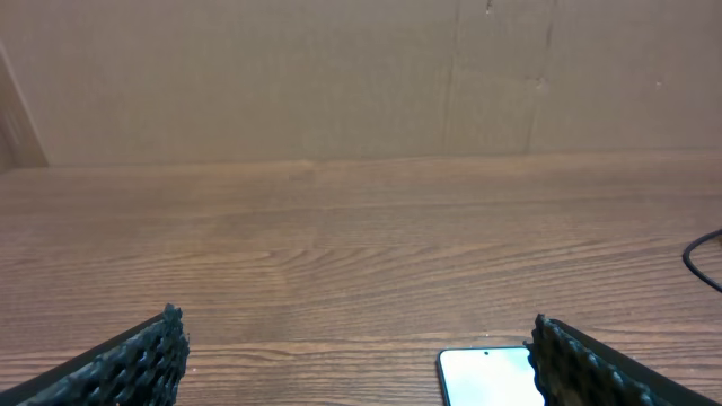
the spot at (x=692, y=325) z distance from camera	30.4 centimeters
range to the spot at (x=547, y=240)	41.1 centimeters
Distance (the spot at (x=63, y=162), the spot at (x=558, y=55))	82.2 centimeters
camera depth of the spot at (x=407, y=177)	55.3 centimeters
